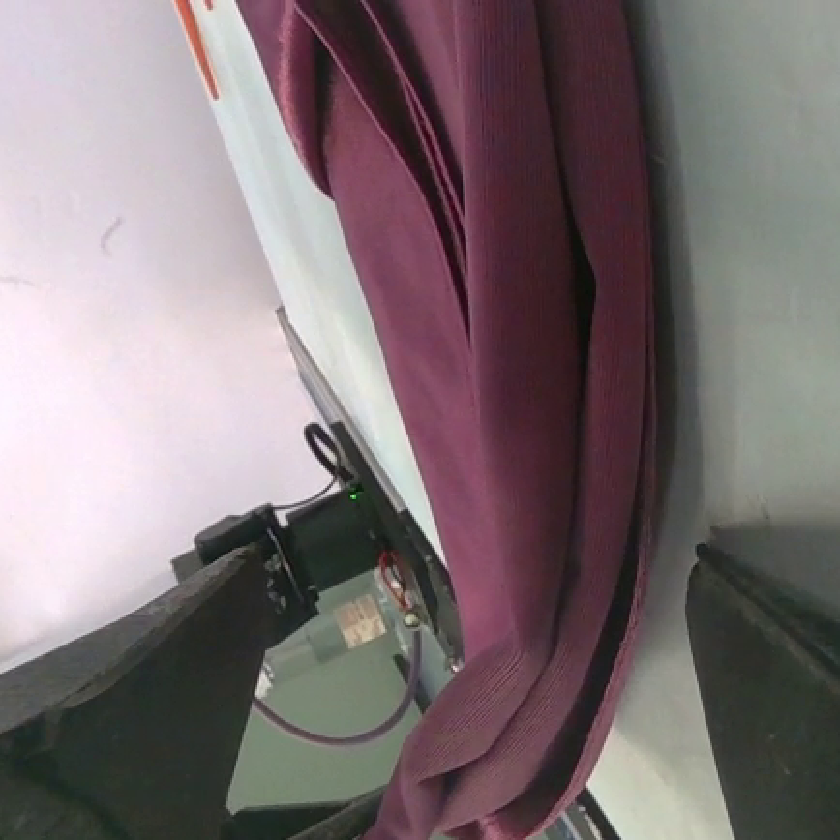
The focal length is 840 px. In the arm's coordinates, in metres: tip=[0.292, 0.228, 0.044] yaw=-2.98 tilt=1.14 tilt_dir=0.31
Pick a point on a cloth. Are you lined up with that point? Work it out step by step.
Cloth: pixel (482, 144)
Going straight down, the gripper lands at: (656, 482)
Gap right in the picture ≈ -0.028 m
Gap up in the picture ≈ 0.063 m
Picture right, in the arm's axes = (cos(yaw), sin(yaw)) = (cos(-2.98), sin(-2.98)) = (-0.987, -0.161)
Picture up, in the arm's axes = (-sin(yaw), cos(yaw)) = (0.161, -0.987)
Move = gap right × picture right + gap up × picture up = -0.028 × (-0.987, -0.161) + 0.063 × (0.161, -0.987) = (0.038, -0.058) m
Goal = tip + move = (0.292, 0.228) + (0.038, -0.058) = (0.330, 0.170) m
Distance to move = √(0.038² + (-0.058)²) = 0.069 m
Lined up (within 0.02 m)? 0.069 ≥ 0.02, so no
